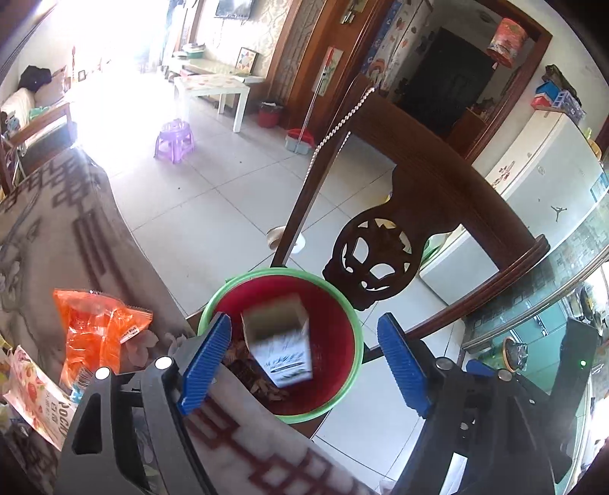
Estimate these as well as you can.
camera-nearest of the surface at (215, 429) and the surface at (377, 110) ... the surface at (215, 429)
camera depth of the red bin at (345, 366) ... 34.2 centimetres
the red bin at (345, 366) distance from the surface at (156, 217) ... 122.1 centimetres
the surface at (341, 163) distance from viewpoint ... 200.2 centimetres
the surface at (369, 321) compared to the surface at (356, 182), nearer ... the surface at (369, 321)
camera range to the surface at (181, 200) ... 121.6 centimetres
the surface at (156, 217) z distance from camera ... 109.3 centimetres
